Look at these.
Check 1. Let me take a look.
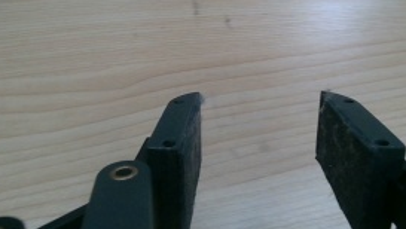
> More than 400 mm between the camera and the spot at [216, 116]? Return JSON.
{"answer": false}
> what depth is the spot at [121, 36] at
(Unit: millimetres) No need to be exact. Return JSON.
{"answer_mm": 215}
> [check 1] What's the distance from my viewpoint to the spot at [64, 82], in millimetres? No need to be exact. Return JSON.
{"answer_mm": 194}
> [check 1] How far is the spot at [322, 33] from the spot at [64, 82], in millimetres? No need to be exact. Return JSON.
{"answer_mm": 170}
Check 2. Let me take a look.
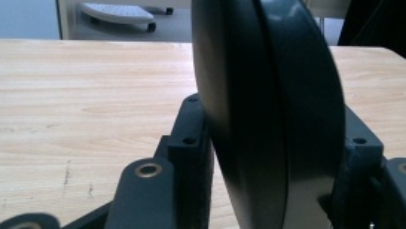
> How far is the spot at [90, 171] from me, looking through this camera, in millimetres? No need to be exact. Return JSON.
{"answer_mm": 310}
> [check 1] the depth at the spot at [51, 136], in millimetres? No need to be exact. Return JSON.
{"answer_mm": 172}
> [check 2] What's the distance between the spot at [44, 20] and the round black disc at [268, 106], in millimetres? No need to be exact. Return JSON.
{"answer_mm": 1507}
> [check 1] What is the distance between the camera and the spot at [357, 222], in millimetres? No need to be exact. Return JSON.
{"answer_mm": 77}
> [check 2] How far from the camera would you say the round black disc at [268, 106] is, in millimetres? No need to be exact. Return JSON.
{"answer_mm": 63}
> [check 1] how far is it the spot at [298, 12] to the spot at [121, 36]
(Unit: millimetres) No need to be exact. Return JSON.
{"answer_mm": 127}
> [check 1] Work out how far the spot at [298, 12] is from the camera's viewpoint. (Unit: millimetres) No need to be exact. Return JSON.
{"answer_mm": 231}
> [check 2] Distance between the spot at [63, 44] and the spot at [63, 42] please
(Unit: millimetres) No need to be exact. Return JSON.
{"answer_mm": 4}
